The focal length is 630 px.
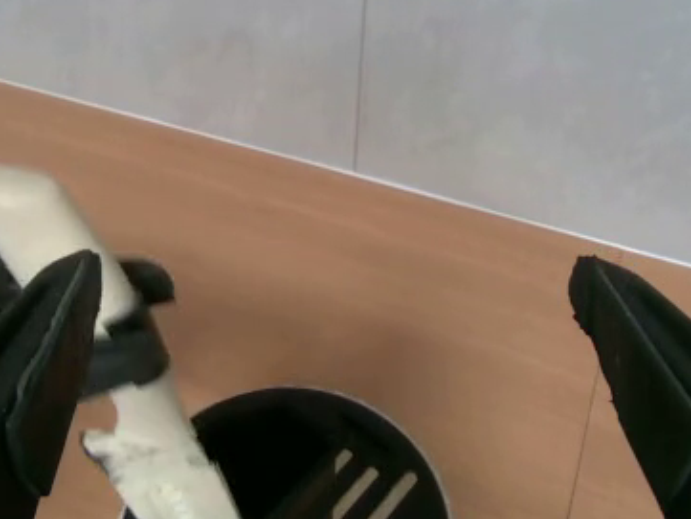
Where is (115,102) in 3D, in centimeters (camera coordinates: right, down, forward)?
(-33.9, -23.1, 90.3)

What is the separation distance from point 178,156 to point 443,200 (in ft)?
1.174

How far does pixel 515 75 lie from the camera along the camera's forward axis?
0.655m

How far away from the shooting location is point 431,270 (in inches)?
27.72

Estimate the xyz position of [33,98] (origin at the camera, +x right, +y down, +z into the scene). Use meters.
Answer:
(-0.488, -0.251, 0.947)

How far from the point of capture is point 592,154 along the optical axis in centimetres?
67.9

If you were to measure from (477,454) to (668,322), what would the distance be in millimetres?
460

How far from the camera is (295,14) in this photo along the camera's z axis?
2.302ft

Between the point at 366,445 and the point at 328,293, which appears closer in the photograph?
the point at 366,445

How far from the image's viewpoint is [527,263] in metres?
0.704

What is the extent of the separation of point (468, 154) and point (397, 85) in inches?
4.43

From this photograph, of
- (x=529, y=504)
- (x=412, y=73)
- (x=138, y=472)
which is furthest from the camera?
(x=412, y=73)

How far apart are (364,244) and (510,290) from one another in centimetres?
17.0

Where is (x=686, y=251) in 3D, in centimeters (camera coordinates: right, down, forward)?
(36.9, -0.7, 71.0)

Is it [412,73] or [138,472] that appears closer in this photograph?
[138,472]

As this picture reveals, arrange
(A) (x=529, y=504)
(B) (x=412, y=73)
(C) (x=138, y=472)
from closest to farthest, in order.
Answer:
(C) (x=138, y=472) → (A) (x=529, y=504) → (B) (x=412, y=73)

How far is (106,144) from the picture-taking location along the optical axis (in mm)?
867

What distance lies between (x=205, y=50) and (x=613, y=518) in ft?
2.181

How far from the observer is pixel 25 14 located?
0.859 metres

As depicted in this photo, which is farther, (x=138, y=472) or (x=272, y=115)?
(x=272, y=115)

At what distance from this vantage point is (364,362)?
0.607 m

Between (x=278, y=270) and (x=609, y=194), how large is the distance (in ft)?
1.210

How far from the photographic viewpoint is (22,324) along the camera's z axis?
0.302 feet
